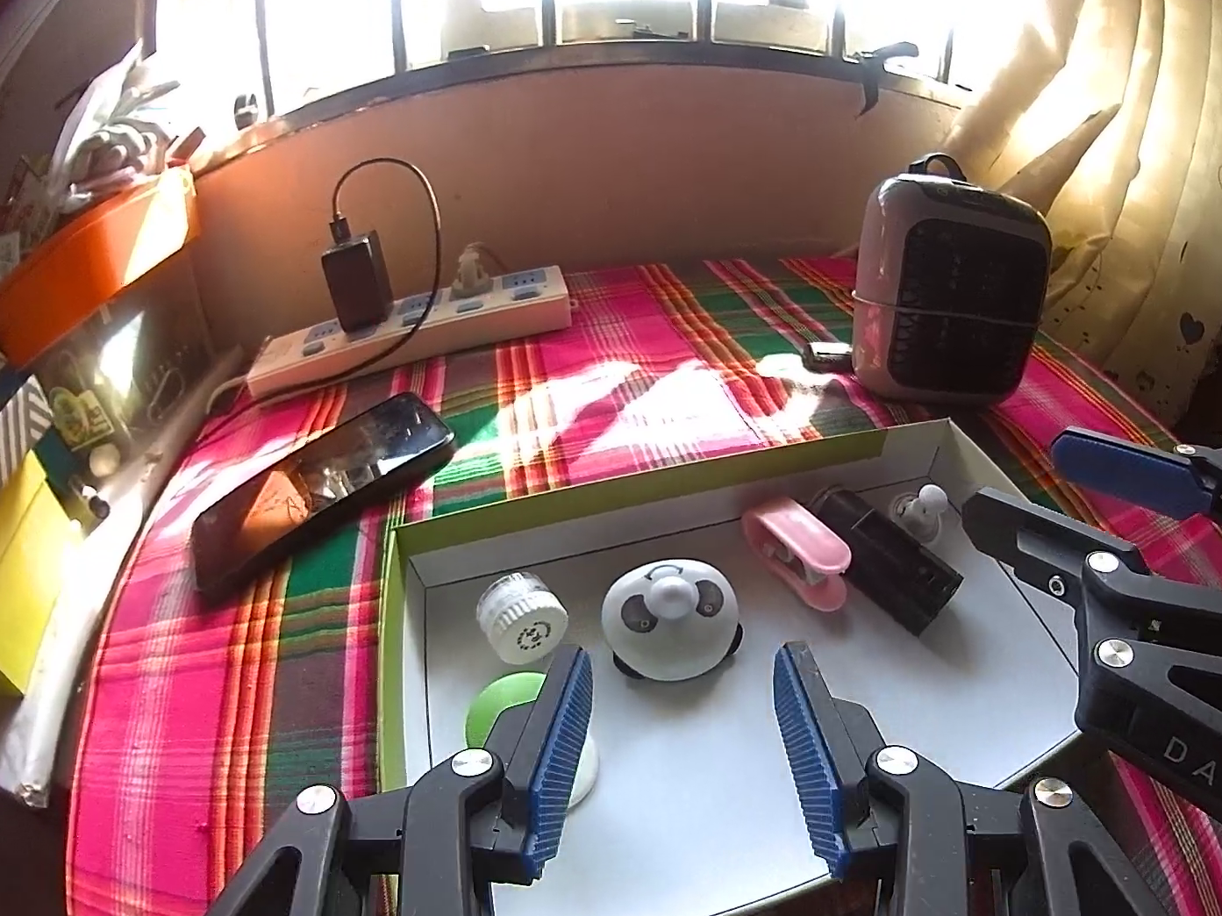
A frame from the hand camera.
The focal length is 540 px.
Toward the phone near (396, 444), does the white panda toy need to move up or down in the image? up
To end up at the phone, should the pink clip be nudged left or right? left
I'm curious, is the white panda toy narrower than 32 millimetres? Yes or no? No.
